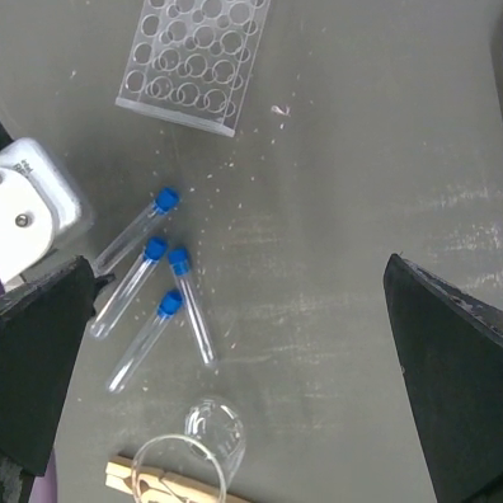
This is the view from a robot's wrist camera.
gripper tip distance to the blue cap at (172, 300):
20.8 cm.
